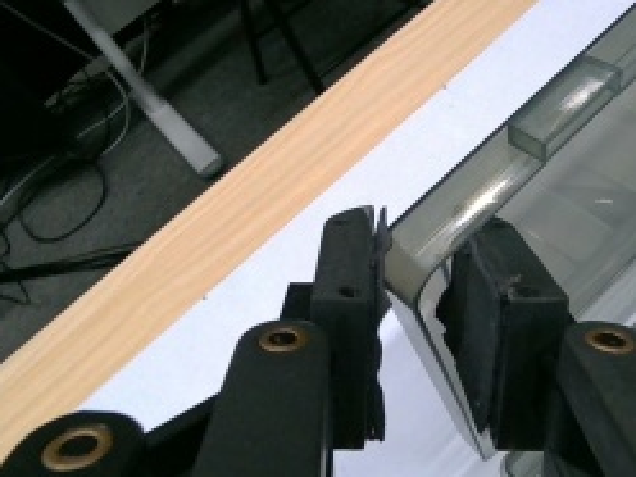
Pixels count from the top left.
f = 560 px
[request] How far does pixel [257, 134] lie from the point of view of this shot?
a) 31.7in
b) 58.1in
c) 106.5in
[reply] b
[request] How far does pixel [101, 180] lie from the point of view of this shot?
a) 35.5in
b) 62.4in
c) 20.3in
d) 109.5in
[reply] b
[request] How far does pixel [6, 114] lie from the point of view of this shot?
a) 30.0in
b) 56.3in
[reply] b
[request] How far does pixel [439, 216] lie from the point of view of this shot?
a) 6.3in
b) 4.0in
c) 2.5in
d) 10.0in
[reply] b
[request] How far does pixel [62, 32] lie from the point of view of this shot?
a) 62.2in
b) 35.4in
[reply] a
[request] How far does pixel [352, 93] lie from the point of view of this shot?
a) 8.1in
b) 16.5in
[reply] b
